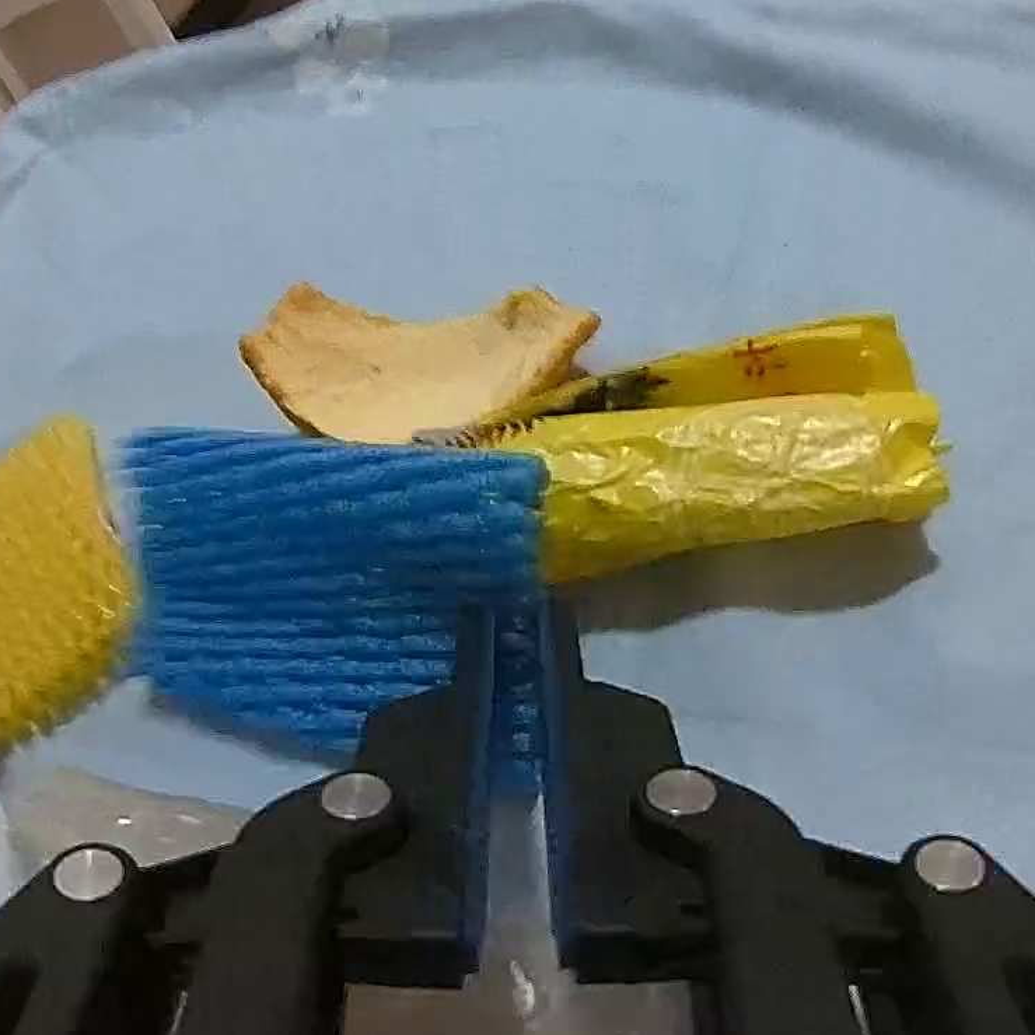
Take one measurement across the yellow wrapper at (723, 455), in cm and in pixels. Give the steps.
Real size ≈ 2.2 cm
Endpoints: (715, 405), (739, 542)
Apparent size = √((739 - 715)² + (542 - 405)²) = 139 px
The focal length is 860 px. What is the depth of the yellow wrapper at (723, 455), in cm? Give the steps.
Distance from the camera = focal length × real size / apparent size = 860 × 2.2 / 139 = 13.6 cm
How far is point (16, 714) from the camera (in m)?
0.157
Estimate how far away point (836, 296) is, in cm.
16.8
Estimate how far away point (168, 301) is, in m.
0.235
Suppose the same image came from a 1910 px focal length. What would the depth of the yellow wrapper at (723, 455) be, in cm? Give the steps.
Distance from the camera = focal length × real size / apparent size = 1910 × 2.2 / 139 = 30.2 cm
